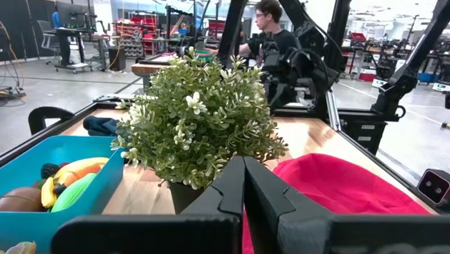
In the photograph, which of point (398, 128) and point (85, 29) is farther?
point (85, 29)

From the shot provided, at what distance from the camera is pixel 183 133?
0.217 metres

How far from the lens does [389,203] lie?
1.181 ft

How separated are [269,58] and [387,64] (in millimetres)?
4331

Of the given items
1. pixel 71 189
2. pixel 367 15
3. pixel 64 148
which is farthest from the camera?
pixel 367 15

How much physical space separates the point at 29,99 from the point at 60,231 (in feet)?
14.625

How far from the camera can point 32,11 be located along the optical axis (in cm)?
429.7

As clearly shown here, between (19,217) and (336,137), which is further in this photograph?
(336,137)

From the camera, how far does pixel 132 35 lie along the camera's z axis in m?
4.589

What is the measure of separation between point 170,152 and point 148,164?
1.11 inches

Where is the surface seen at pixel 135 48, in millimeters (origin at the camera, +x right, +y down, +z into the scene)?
(-1803, -1576, 4696)

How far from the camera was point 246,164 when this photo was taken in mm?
95

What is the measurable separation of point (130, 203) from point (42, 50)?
5.889 meters

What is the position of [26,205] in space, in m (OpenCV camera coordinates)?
(-0.242, 0.096, 0.280)

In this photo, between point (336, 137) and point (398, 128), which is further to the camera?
point (398, 128)

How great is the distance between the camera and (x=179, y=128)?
21.7 centimetres

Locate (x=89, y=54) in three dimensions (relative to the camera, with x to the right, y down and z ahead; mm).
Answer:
(-2987, -1586, 5085)

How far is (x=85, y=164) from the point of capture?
0.366m

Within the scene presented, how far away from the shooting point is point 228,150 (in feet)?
0.724

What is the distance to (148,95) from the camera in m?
0.246

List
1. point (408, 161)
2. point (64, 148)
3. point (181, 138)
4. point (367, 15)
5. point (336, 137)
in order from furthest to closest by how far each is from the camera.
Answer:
1. point (367, 15)
2. point (408, 161)
3. point (336, 137)
4. point (64, 148)
5. point (181, 138)

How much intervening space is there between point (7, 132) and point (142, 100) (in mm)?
3229

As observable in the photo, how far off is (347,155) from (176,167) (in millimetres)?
460
